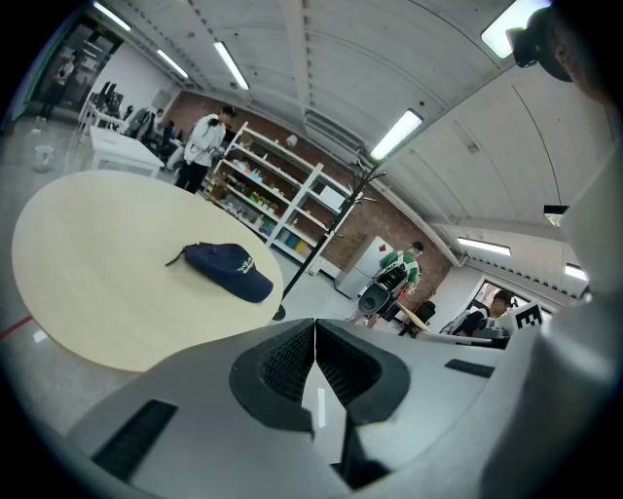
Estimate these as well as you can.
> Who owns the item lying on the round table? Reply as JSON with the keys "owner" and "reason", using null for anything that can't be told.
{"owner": null, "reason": "The photo doesn't show who owns it."}
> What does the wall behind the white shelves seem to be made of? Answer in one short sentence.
It seems to be made of reddish-brown brick.
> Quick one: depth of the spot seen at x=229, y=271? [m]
Roughly 0.35 meters
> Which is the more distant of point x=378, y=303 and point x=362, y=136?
Point x=362, y=136
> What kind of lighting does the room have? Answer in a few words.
Bright ceiling strip lights
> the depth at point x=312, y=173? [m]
Roughly 2.66 meters
